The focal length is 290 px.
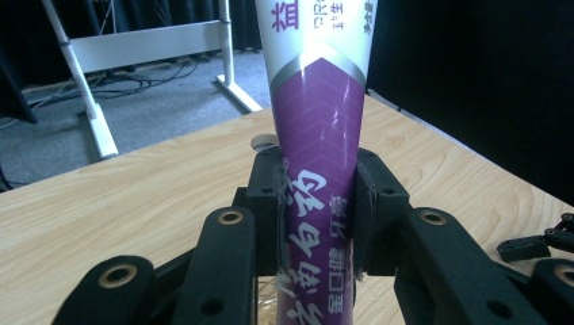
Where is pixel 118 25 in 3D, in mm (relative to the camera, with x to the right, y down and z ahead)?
(-1000, -817, 1729)

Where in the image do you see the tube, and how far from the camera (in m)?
[318,136], 0.086 m

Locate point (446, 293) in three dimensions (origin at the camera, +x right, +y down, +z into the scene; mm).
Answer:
(29, 24, 53)

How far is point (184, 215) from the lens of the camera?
0.324 meters

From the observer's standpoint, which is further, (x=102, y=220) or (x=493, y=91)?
(x=493, y=91)

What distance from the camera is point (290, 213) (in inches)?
3.58

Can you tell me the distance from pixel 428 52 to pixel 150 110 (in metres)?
1.425

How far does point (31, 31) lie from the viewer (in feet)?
5.109

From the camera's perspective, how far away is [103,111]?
1611 millimetres

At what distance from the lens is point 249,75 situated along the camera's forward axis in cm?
203.9

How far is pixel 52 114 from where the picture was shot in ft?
5.169

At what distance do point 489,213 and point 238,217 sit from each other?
38.1 cm

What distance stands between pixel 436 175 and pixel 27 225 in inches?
19.10

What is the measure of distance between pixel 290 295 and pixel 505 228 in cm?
35.1

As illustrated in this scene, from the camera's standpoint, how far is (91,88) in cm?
178.7

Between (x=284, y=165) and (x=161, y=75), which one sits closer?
(x=284, y=165)

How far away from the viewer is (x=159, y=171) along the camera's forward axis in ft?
1.232

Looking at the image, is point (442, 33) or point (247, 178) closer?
point (247, 178)
